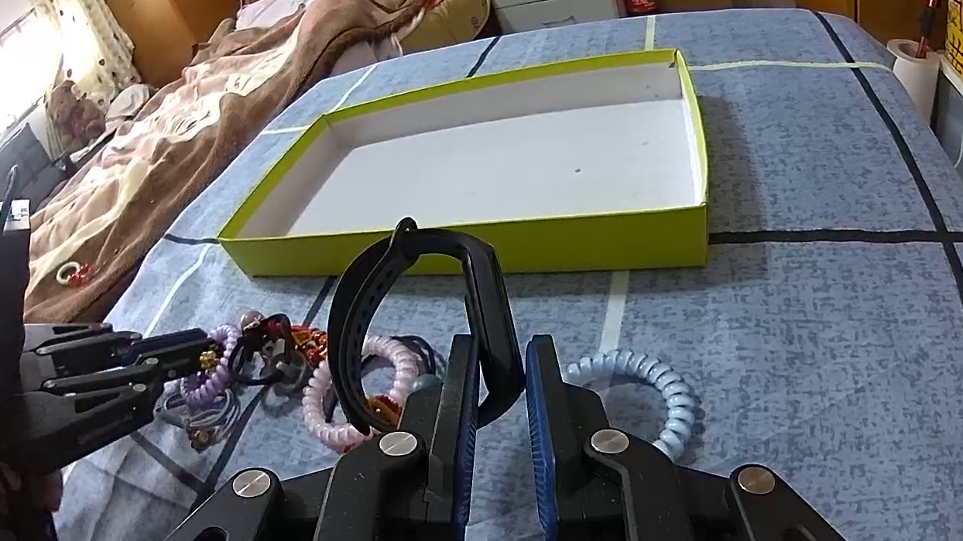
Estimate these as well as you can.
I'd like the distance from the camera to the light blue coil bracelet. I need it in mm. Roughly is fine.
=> 141 mm
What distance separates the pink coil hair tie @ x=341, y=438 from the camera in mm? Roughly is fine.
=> 168 mm
